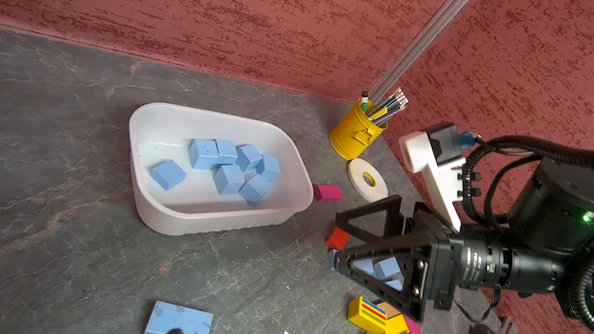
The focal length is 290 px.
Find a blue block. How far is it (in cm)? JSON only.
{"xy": [168, 316], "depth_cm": 29.2}
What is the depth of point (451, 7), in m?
0.785
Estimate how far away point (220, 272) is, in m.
0.364
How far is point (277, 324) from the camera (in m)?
0.372
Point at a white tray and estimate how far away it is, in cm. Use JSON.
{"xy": [177, 219], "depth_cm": 30.3}
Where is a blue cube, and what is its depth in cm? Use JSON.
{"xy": [228, 178], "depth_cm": 41.0}
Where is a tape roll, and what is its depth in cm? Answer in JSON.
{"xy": [366, 178], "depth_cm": 71.6}
